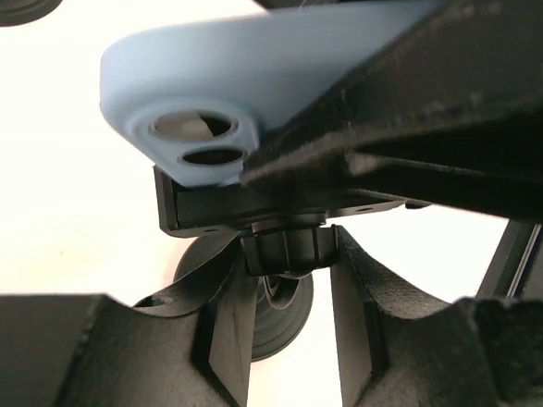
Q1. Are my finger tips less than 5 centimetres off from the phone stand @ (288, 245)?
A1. yes

